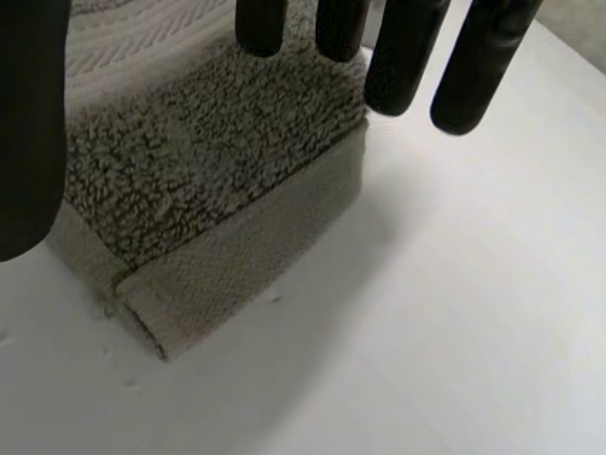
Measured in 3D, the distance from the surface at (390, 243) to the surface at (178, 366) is 8.7 cm.
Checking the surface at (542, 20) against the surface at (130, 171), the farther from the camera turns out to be the surface at (542, 20).
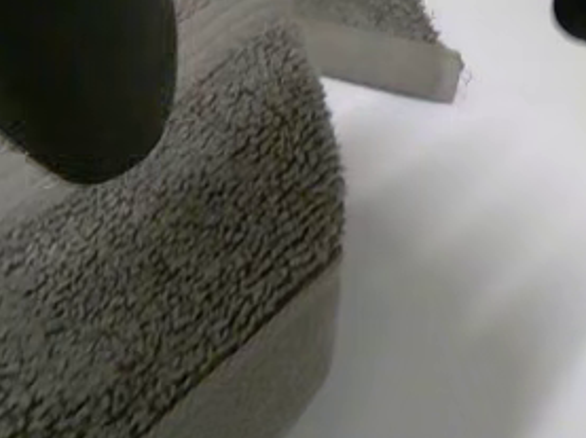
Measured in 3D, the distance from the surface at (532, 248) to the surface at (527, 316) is 3.0 cm.
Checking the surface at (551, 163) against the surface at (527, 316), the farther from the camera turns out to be the surface at (551, 163).
